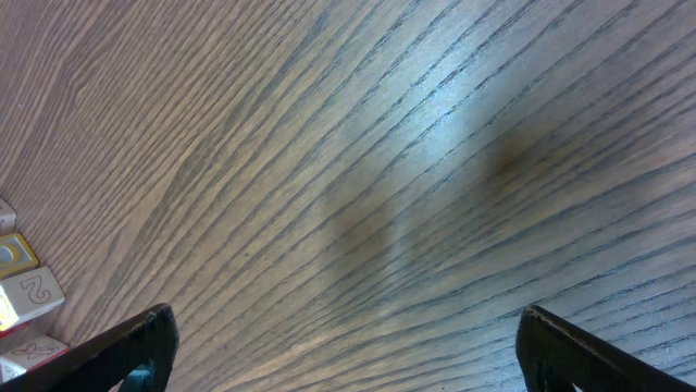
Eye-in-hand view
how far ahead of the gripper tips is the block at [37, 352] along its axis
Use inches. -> around 4.7 inches
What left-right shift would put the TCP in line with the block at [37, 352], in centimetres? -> left 23.5 centimetres
